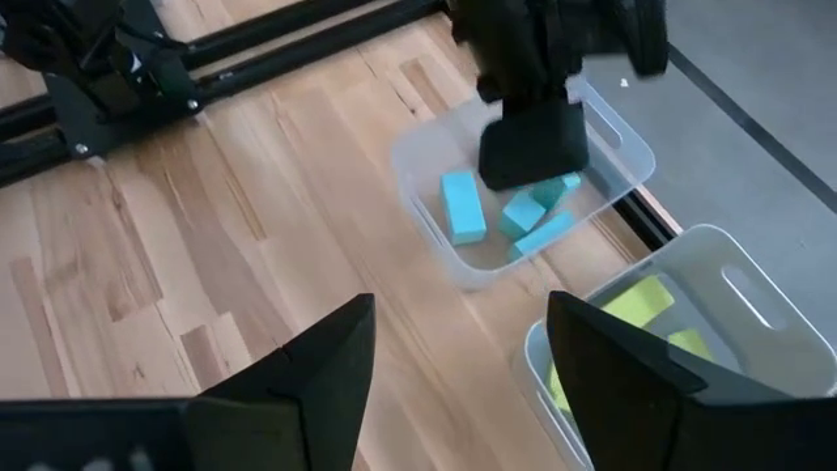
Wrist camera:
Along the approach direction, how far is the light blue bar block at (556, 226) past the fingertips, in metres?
0.259 m
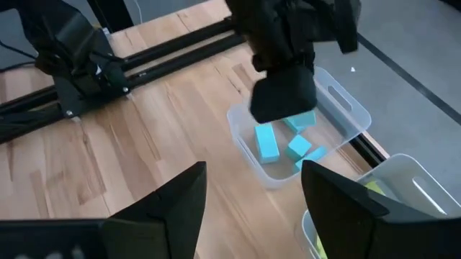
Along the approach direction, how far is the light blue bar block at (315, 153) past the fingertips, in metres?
0.245 m
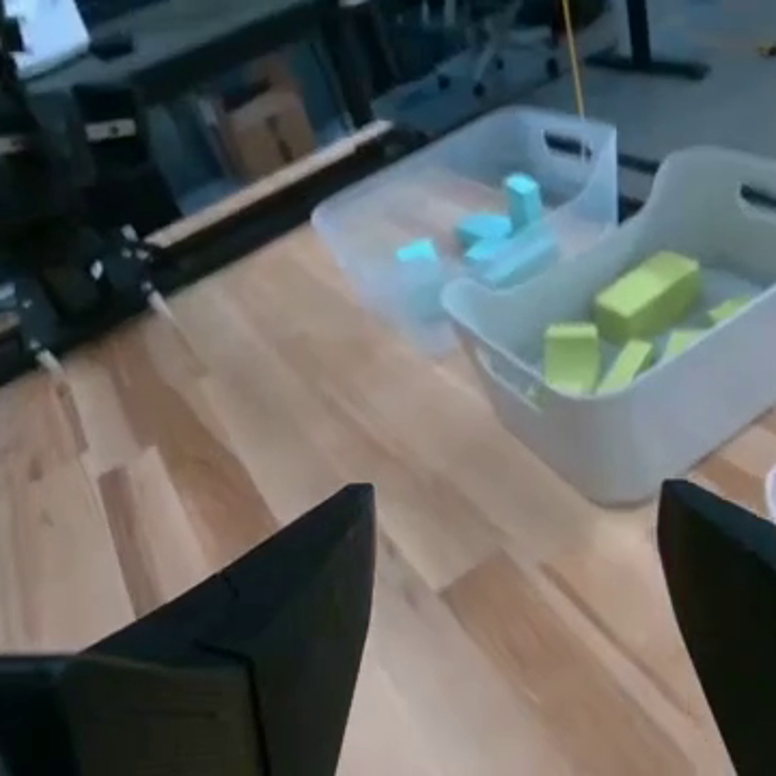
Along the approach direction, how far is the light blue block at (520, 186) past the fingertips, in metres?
0.412 m
